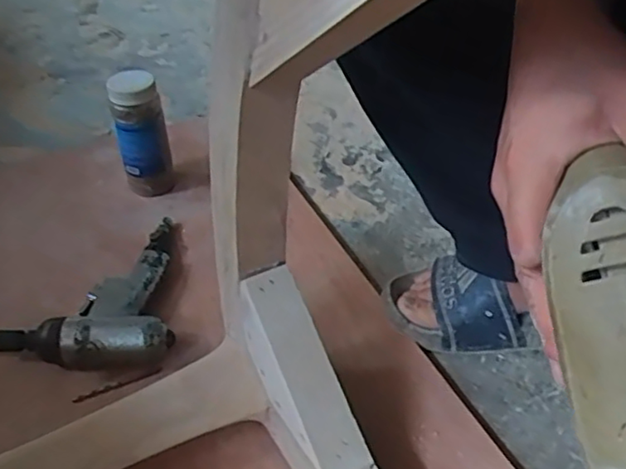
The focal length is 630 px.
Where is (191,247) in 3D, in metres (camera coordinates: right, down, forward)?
(-0.133, 0.014, 0.691)

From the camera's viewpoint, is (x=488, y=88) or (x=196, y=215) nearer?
(x=488, y=88)

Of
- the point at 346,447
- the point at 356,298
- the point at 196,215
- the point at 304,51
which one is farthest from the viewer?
the point at 196,215

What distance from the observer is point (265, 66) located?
1.063 ft

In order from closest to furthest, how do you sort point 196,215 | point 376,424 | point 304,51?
point 304,51 → point 376,424 → point 196,215

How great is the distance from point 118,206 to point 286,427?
417mm

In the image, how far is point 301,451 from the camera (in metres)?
0.457

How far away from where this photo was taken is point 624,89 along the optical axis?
0.265m

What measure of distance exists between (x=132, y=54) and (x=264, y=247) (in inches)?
28.59

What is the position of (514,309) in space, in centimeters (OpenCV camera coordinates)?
(18.3, 6.8, 57.0)

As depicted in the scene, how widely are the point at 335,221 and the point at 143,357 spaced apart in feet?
0.948

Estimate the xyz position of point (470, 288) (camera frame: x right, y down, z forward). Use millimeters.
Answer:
(146, 50, 583)

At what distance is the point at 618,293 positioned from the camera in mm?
211

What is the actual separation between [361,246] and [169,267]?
0.697 ft

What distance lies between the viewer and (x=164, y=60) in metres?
1.053

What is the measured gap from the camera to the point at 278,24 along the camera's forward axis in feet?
0.986

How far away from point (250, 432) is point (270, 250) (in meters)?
0.157

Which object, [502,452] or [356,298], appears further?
[356,298]

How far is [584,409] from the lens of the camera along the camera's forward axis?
0.724ft

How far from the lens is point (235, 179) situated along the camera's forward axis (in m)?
0.401

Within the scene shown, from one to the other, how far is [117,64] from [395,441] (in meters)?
0.771

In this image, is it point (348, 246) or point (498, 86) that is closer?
point (498, 86)

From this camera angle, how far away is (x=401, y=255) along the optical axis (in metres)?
0.703
